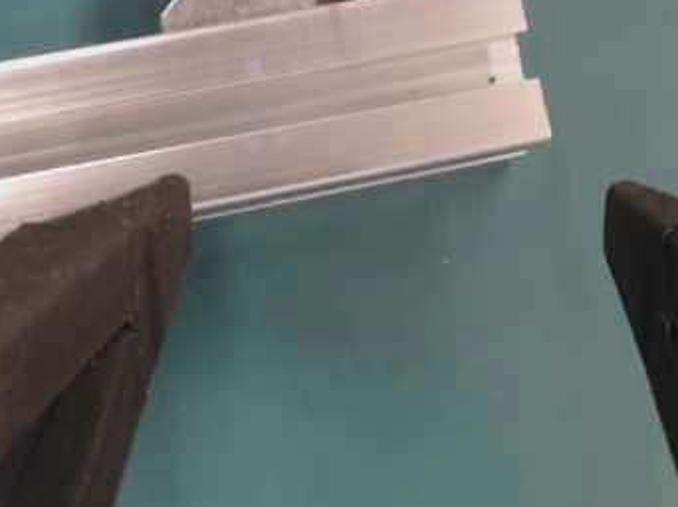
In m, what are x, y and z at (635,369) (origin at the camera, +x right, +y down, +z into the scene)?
(0.056, 0.022, 0.238)

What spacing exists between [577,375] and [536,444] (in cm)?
1.5

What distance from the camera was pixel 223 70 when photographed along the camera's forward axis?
0.208 metres

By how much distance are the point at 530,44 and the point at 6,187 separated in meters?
0.102

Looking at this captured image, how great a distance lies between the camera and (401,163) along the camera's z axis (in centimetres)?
20.9

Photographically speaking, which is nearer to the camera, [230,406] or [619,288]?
[619,288]

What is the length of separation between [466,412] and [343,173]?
5.5cm

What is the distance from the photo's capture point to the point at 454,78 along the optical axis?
0.708 feet

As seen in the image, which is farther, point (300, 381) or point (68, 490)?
point (300, 381)

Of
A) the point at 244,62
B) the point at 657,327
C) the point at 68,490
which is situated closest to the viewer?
the point at 68,490

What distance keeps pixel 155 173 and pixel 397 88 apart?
1.70 inches

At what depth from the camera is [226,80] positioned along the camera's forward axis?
20.8cm

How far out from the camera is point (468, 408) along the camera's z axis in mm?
235

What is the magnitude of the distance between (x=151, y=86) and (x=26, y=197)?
0.088ft

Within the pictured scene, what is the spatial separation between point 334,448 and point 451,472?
0.072ft

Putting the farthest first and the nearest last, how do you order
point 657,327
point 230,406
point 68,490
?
point 230,406 → point 657,327 → point 68,490

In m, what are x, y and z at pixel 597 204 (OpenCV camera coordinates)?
(0.049, -0.009, 0.239)

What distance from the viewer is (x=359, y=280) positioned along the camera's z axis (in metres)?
0.234

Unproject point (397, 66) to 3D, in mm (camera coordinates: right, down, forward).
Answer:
(10, -32, 212)

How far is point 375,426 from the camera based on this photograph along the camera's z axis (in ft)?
0.763

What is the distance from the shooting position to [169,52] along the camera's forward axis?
0.206 metres

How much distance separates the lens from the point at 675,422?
0.140 m

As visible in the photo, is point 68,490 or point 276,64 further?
point 276,64
